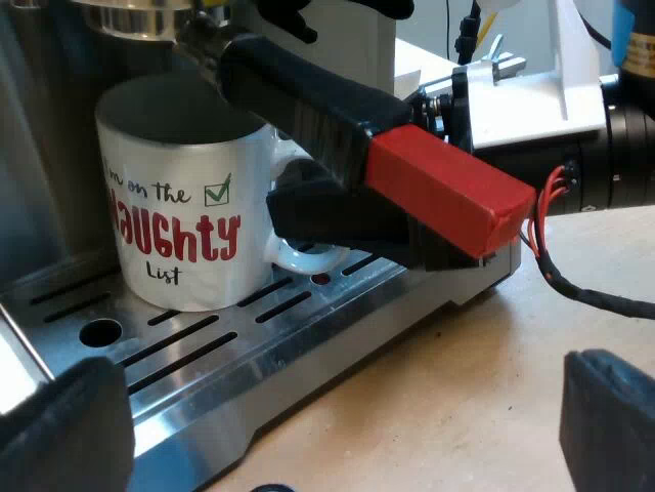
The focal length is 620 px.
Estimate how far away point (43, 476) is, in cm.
8.8
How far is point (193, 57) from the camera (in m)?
0.227
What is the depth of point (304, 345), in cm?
30.9
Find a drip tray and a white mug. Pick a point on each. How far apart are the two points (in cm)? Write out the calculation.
Drip tray: pixel (212, 374), depth ~ 28.6 cm
White mug: pixel (191, 163), depth ~ 26.1 cm
Offset in the image plane ~ 9.3 cm
Depth offset = 28.6 - 26.1 = 2.5 cm
Straight-line distance = sqrt(offset in the image plane**2 + depth offset**2) = sqrt(9.3**2 + 2.5**2) = 9.6 cm
